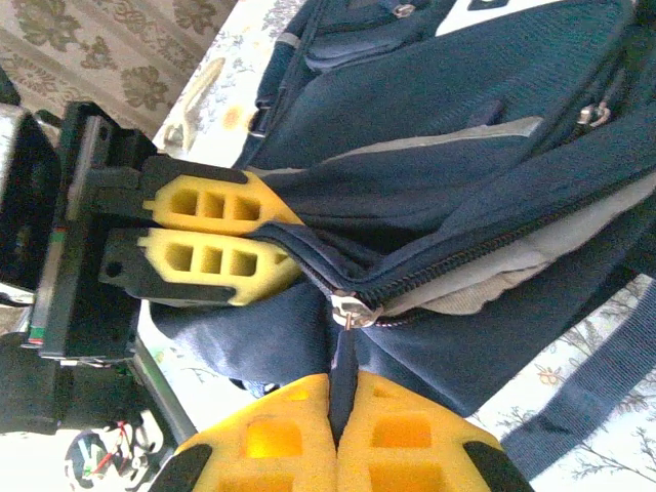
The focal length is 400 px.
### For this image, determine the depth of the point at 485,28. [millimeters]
The point at 485,28 sits about 210 millimeters away.

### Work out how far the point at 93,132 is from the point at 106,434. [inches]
Estimated: 15.3 inches.

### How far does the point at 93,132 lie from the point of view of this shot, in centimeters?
I'd estimate 16.0 centimeters.

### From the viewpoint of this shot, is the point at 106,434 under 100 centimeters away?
Yes

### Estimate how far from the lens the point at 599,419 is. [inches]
Roughly 8.4 inches from the viewpoint.

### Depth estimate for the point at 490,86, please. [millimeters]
Depth: 203 millimeters.

